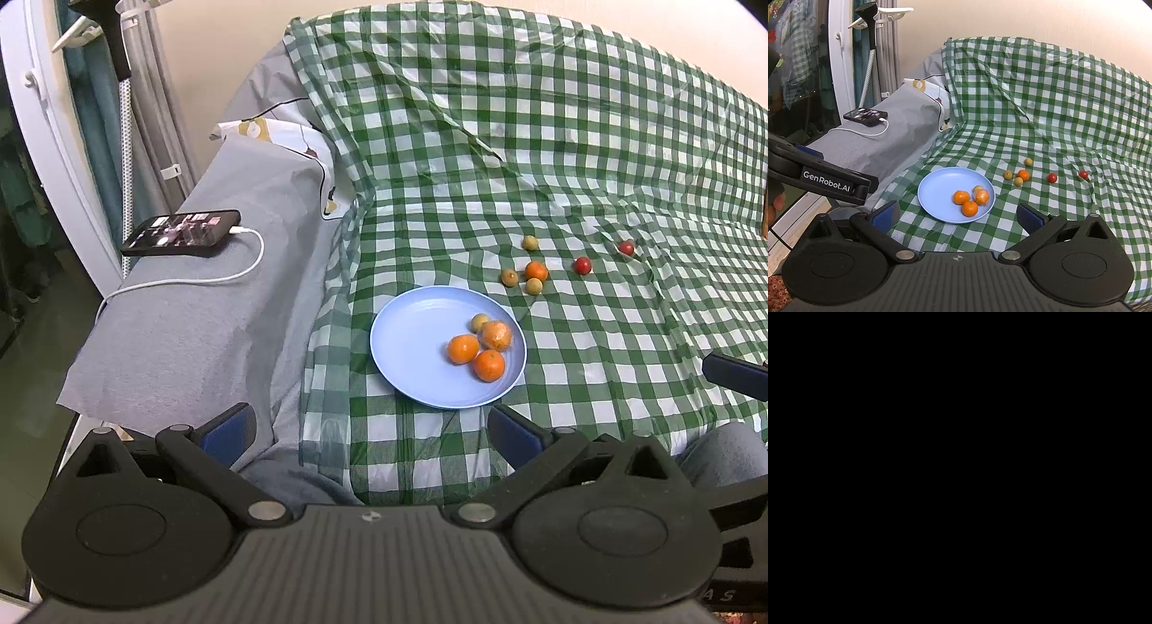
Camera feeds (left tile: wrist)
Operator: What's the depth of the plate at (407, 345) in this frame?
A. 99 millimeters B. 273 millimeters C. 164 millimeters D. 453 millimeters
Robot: D
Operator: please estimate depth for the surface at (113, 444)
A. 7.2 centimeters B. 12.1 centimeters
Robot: A
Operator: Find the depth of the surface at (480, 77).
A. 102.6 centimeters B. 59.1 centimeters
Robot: B
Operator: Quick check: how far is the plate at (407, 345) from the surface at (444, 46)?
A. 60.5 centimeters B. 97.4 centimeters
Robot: A
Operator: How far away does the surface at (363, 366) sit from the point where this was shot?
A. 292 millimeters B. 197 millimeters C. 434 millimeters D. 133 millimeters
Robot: C
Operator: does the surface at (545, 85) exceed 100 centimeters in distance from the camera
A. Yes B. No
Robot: B
